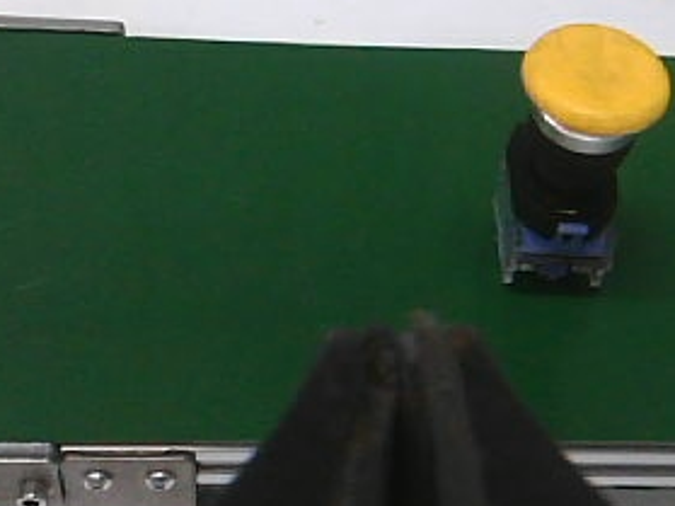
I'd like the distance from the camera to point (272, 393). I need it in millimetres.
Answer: 321 millimetres
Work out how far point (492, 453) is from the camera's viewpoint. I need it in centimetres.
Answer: 9.1 centimetres
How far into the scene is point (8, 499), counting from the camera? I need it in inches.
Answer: 12.4 inches
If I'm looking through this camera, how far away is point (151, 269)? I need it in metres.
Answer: 0.342 metres
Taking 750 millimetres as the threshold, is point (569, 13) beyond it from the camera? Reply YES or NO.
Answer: NO
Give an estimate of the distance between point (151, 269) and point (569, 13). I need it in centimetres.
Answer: 26.1 centimetres
